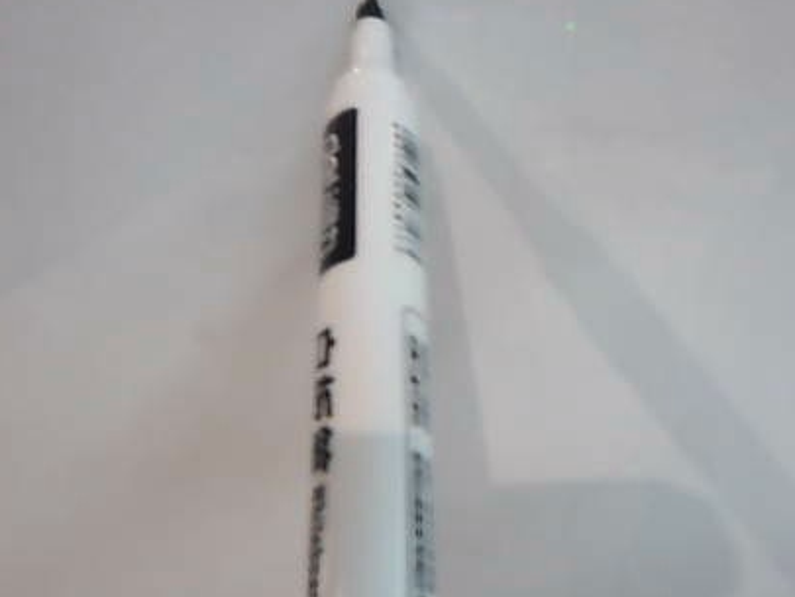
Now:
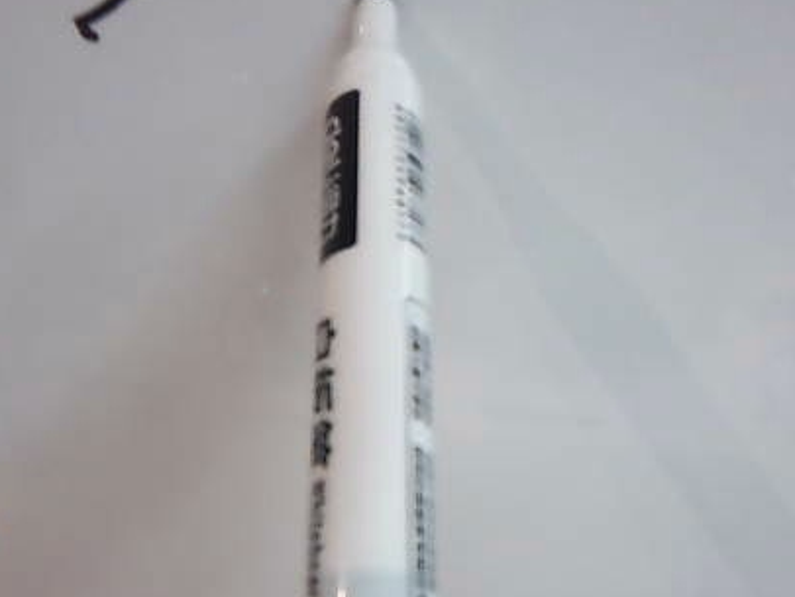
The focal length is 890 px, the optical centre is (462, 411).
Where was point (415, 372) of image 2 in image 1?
moved
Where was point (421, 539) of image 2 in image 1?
moved
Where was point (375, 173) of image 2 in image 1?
moved
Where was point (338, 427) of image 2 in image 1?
moved
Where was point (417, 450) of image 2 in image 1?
moved
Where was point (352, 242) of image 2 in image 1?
moved
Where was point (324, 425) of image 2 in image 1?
moved
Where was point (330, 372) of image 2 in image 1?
moved
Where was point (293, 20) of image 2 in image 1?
out of view
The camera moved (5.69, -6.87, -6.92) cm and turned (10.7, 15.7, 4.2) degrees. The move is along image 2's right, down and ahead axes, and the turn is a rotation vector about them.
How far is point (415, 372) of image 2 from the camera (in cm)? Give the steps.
Match in image 1: it moved, so can't triangulate
Depth ≈ 10.9 cm
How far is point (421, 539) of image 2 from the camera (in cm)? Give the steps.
Match in image 1: it moved, so can't triangulate
Depth ≈ 10.0 cm
